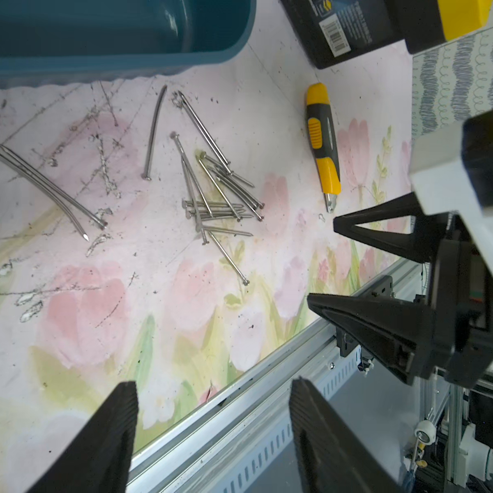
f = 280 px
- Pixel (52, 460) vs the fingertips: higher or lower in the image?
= lower
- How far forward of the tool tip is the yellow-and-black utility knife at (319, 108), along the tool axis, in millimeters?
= 298
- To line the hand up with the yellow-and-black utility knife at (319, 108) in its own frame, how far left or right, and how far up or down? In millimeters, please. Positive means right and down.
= (+126, -70)
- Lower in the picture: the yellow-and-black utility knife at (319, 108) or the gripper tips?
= the gripper tips
